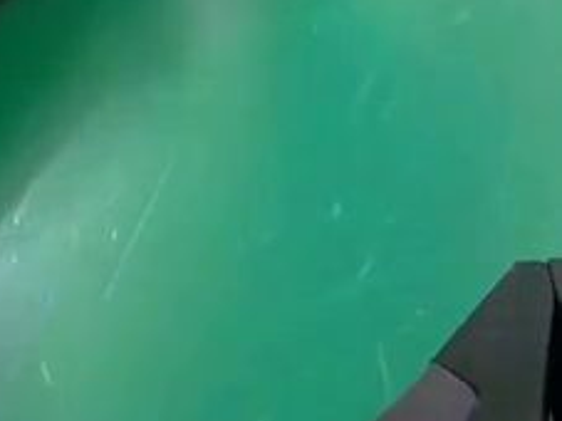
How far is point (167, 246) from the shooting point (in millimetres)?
223

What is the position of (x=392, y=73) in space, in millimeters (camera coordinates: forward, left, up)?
(246, -34, 42)

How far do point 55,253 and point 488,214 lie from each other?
0.114 metres

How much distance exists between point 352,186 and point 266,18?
0.086m

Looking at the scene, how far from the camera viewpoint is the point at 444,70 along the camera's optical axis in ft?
0.791

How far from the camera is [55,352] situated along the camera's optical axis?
211 millimetres

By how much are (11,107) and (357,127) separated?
0.113m

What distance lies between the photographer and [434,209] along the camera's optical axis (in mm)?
208

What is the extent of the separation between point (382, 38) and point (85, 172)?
0.097 m

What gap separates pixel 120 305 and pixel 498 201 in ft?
0.321

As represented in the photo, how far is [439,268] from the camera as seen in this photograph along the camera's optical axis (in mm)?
196

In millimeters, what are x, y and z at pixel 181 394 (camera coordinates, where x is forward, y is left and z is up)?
(193, 21, -41)

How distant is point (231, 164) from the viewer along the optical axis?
0.237 meters

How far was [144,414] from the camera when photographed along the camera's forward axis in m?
0.193

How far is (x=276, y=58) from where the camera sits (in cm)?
26.3

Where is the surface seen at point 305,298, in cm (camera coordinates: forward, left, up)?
(20.1, -0.7, -2.1)

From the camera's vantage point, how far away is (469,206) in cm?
20.6

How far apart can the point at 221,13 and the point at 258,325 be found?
0.129 metres
